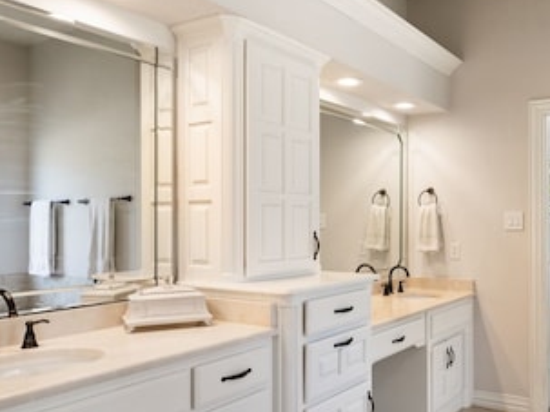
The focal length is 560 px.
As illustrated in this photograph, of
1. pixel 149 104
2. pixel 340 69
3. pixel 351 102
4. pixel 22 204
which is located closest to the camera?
pixel 22 204

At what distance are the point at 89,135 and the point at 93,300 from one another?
62 cm

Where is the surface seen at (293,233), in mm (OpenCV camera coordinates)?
(95, 125, 2584)

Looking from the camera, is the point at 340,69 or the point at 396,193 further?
the point at 396,193

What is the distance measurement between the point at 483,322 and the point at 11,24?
317cm

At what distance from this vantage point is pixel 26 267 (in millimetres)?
2066

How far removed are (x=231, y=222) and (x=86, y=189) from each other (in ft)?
1.80

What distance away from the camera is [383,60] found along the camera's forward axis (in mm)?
3156

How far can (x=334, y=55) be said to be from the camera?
2785mm

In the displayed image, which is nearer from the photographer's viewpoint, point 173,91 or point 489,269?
point 173,91

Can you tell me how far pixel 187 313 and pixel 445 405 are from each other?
6.77ft

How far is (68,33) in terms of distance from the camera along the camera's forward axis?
84.9 inches

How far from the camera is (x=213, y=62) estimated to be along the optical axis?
236cm

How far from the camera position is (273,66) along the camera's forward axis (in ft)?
8.17

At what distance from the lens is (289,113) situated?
2574mm

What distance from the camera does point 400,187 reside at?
13.2 feet

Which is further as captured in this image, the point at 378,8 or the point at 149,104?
the point at 378,8

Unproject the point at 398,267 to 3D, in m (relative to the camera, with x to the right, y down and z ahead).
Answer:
(0.90, 0.44, 3.93)

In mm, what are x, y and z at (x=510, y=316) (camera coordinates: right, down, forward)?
(1594, 746, 3572)

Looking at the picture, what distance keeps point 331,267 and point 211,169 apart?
1.22 m

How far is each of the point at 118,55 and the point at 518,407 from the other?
10.4ft

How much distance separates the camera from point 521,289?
352cm

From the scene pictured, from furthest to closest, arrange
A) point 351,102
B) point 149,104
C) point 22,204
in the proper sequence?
point 351,102, point 149,104, point 22,204
